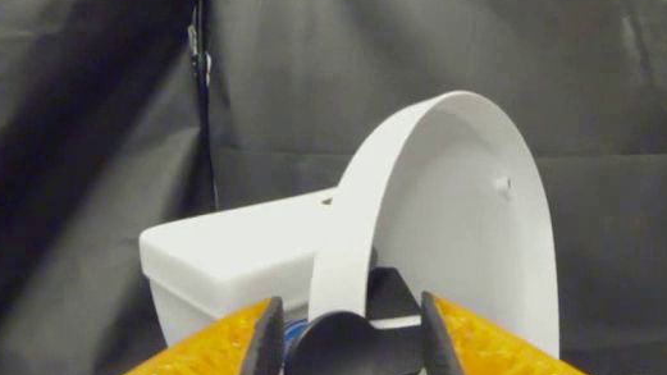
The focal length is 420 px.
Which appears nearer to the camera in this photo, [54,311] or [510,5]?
[54,311]

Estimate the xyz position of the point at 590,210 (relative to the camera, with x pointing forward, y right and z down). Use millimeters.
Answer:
(524, 368, 48)

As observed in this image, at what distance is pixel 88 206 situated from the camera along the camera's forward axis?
1.635 ft

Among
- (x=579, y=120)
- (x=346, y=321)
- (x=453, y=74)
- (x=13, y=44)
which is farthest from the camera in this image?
(x=453, y=74)

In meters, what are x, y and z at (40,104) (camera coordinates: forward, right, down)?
(0.423, -0.371, -0.105)

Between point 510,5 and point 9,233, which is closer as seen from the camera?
point 9,233

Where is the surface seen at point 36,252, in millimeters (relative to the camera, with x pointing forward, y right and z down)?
(424, -371, 106)

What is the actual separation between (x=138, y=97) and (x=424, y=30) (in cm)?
44.8

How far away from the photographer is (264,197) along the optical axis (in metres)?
0.70

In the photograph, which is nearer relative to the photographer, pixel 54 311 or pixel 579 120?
pixel 54 311

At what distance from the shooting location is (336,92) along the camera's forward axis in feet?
2.12

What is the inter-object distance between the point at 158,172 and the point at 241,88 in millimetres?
215

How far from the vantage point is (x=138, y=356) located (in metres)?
0.48

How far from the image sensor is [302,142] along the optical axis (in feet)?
2.21

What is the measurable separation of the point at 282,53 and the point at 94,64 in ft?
1.01

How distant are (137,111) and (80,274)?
11.20 inches

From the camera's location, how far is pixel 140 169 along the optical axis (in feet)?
1.88

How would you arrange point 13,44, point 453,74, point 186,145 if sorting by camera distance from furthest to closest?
point 186,145, point 453,74, point 13,44

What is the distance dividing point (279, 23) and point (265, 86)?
0.411 feet

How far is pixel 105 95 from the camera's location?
52.0cm

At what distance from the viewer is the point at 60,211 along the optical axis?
1.519 feet

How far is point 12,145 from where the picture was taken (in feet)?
1.30

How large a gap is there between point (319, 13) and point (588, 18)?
1.388ft
